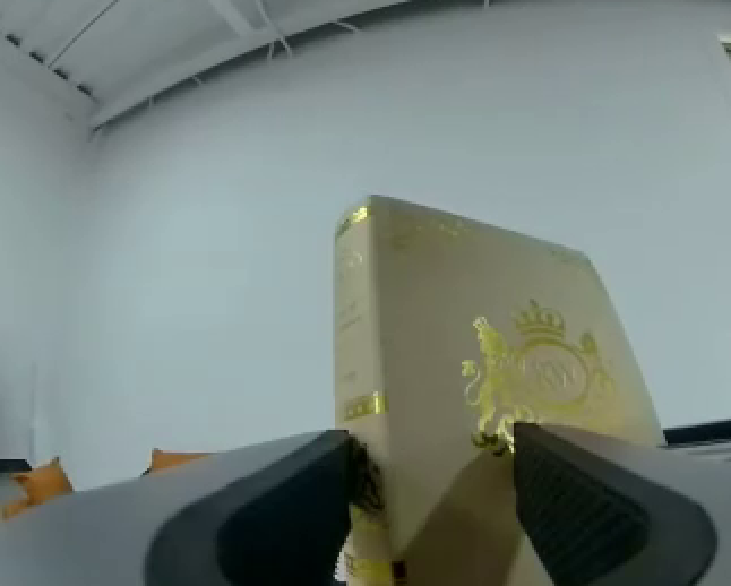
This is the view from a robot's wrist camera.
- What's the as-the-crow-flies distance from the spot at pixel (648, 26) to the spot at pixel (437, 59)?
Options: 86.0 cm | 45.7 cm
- 86.0 cm
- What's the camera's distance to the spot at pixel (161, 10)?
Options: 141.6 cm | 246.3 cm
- 141.6 cm
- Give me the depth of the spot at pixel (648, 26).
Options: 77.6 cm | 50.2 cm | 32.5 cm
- 77.6 cm
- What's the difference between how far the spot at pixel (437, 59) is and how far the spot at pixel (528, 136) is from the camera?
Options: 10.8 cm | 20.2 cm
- 20.2 cm
